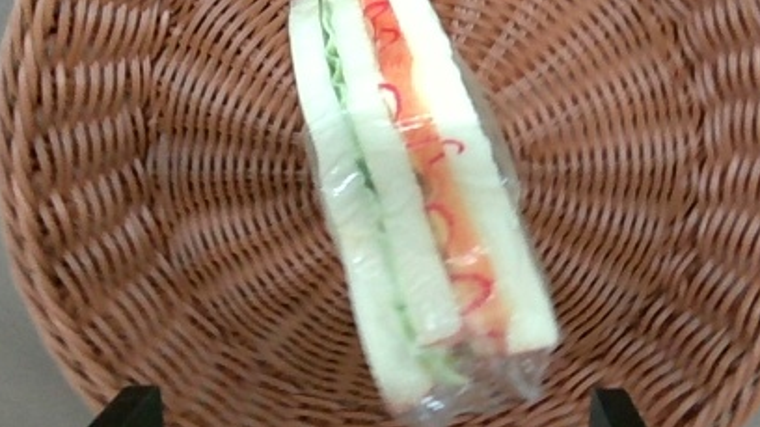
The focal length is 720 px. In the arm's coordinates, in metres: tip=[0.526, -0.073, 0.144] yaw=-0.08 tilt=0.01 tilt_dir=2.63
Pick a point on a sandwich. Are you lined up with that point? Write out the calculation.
Sandwich: at (416, 215)
Where the gripper would land: (387, 364)
Error right in the picture ≈ 0.008 m
Error up in the picture ≈ 0.036 m
Picture right, in the arm's axes = (cos(yaw), sin(yaw)) = (cos(-0.08), sin(-0.08)) = (0.997, -0.080)
Picture up, in the arm's axes = (-sin(yaw), cos(yaw)) = (0.080, 0.997)
Move = error right × picture right + error up × picture up = 0.008 × (0.997, -0.080) + 0.036 × (0.080, 0.997) = (0.011, 0.035) m
New position = tip + move = (0.526, -0.073) + (0.011, 0.035) = (0.537, -0.038) m
Distance to move = √(0.011² + 0.035²) = 0.037 m
Lined up (within 0.02 m)? 0.037 ≥ 0.02, so no
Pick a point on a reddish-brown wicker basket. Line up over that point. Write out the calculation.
Reddish-brown wicker basket: at (673, 84)
Where the gripper would land: (387, 364)
Error right in the picture ≈ 0.104 m
Error up in the picture ≈ 0.064 m
Picture right, in the arm's axes = (cos(yaw), sin(yaw)) = (cos(-0.08), sin(-0.08)) = (0.997, -0.080)
Picture up, in the arm's axes = (-sin(yaw), cos(yaw)) = (0.080, 0.997)
Move = error right × picture right + error up × picture up = 0.104 × (0.997, -0.080) + 0.064 × (0.080, 0.997) = (0.109, 0.055) m
New position = tip + move = (0.526, -0.073) + (0.109, 0.055) = (0.635, -0.018) m
Distance to move = √(0.109² + 0.055²) = 0.122 m
Lined up before moving (within 0.02 m)? 0.122 ≥ 0.02, so no
